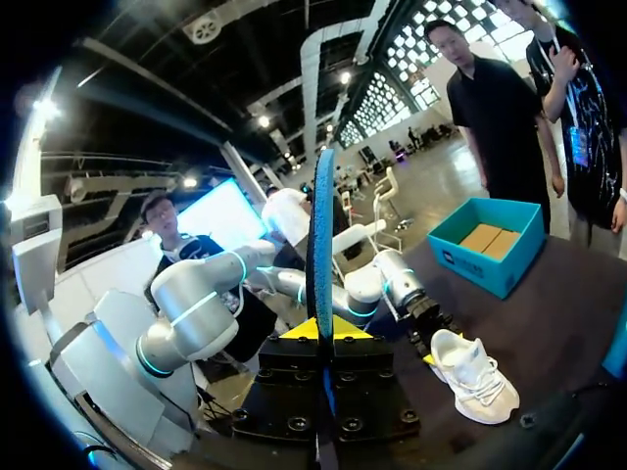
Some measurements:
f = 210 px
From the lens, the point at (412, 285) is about 52 cm away.
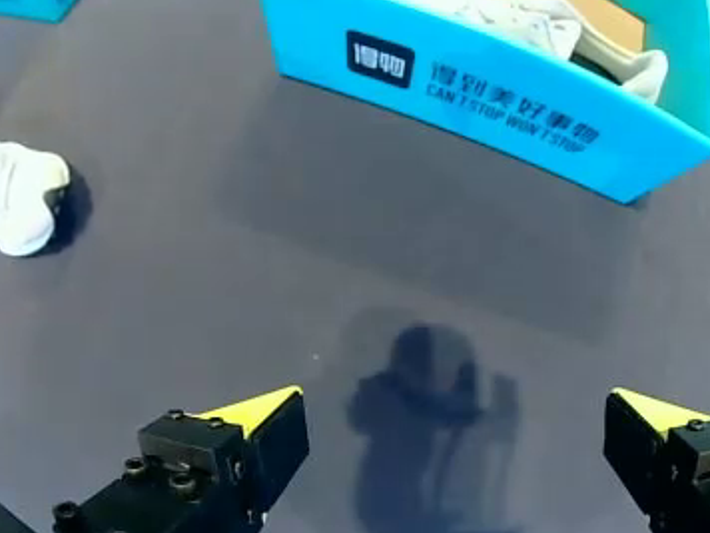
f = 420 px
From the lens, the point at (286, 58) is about 35 cm away.
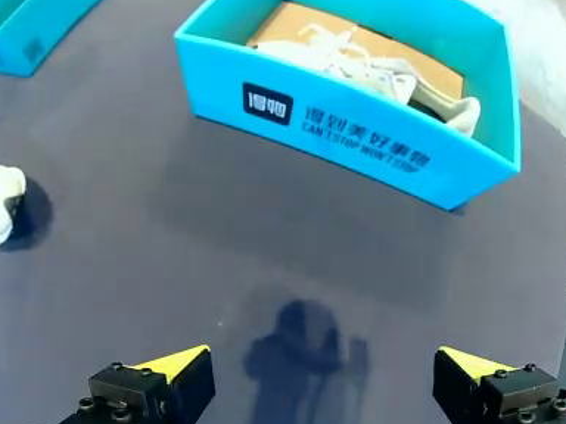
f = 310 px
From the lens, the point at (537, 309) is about 34 cm away.
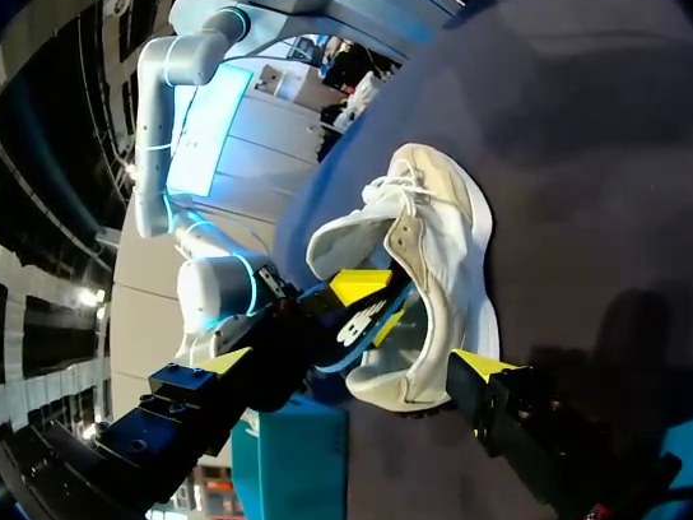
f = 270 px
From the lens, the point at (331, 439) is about 35 cm away.
